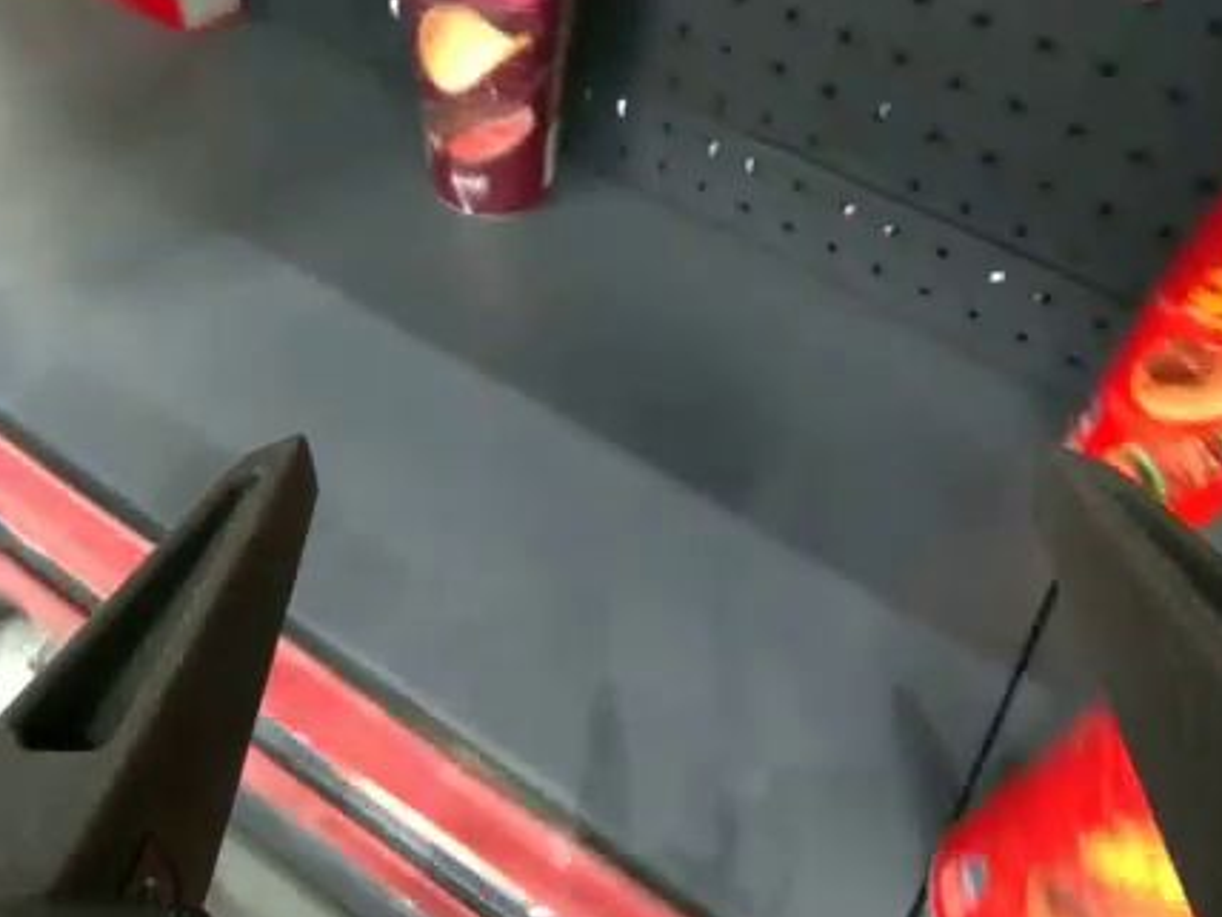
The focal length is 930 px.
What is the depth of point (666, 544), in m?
0.374
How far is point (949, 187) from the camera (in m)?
0.415
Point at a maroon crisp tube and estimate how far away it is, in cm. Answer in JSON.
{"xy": [492, 84], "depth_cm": 42.0}
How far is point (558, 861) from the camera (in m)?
0.314
